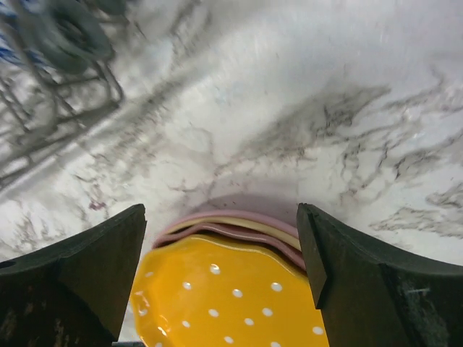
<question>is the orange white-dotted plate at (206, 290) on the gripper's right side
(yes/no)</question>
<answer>No.</answer>
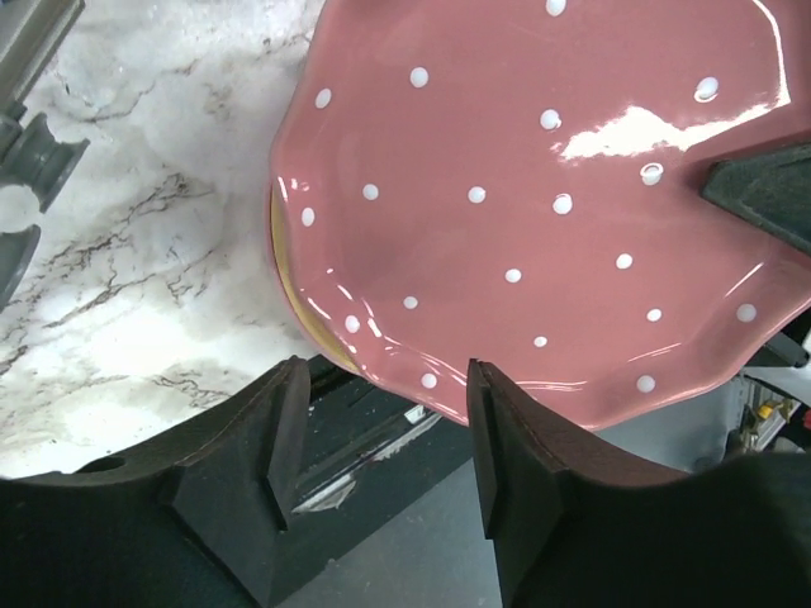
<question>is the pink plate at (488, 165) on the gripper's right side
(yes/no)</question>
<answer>Yes.</answer>
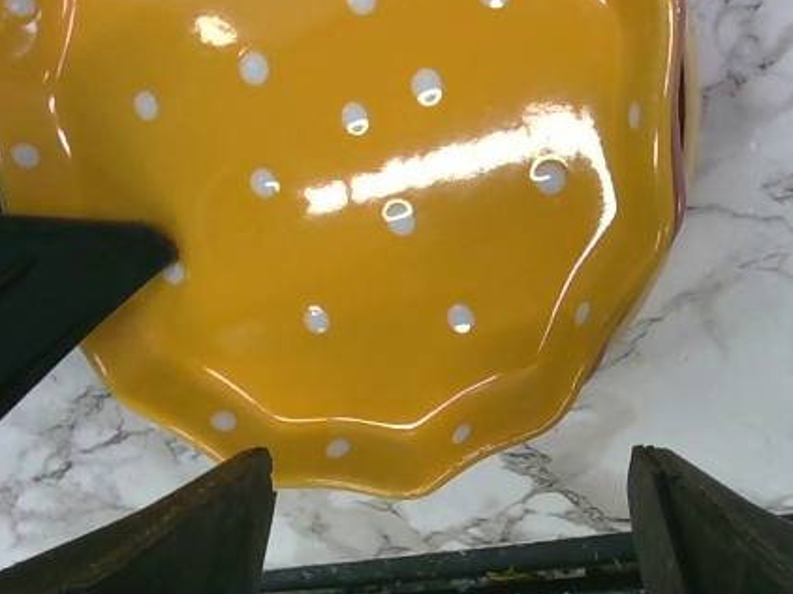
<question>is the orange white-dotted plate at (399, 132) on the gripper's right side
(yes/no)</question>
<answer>No.</answer>
